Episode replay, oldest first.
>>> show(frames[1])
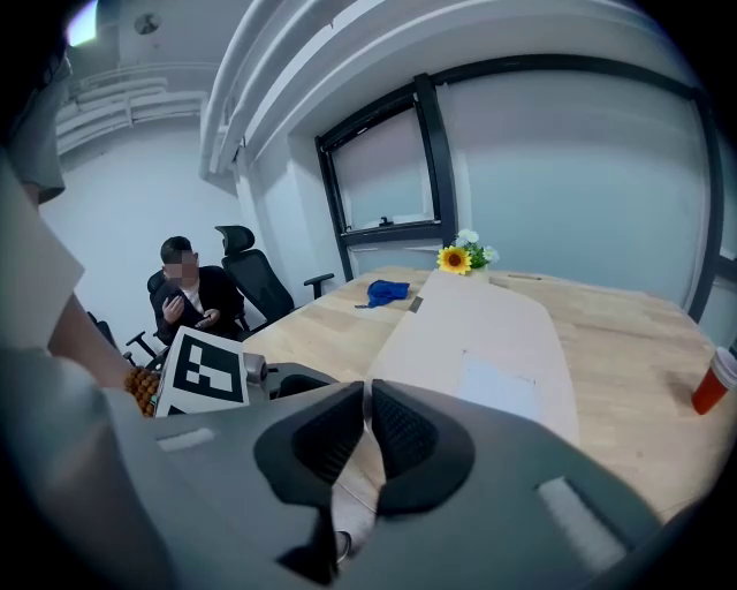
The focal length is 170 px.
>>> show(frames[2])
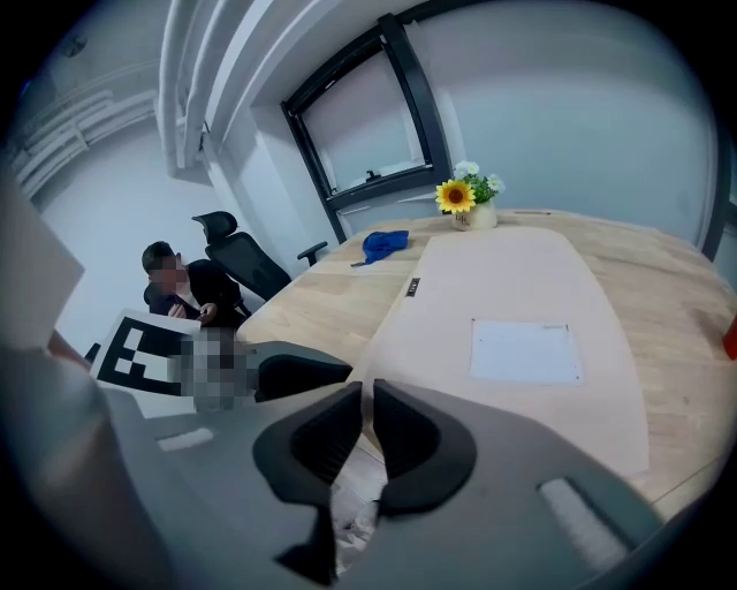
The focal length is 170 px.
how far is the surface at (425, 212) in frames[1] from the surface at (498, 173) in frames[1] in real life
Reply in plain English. 18.4 inches or so.
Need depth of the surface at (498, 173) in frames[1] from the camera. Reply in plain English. Its depth is about 25.5 inches.
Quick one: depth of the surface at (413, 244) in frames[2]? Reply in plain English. 18.8 inches, roughly.
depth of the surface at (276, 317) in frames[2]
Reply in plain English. Maybe 16.4 inches.
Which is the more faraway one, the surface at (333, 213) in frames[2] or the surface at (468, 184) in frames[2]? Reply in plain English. The farther one is the surface at (333, 213) in frames[2].
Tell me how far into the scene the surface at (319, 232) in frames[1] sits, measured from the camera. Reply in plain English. Somewhere near 51.2 inches.
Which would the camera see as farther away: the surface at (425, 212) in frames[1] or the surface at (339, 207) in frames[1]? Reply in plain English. The surface at (339, 207) in frames[1].
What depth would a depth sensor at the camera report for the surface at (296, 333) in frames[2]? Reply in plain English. Estimated at 13.3 inches.
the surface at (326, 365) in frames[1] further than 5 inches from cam Yes
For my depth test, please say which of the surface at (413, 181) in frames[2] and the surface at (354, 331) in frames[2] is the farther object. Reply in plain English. The surface at (413, 181) in frames[2] is more distant.
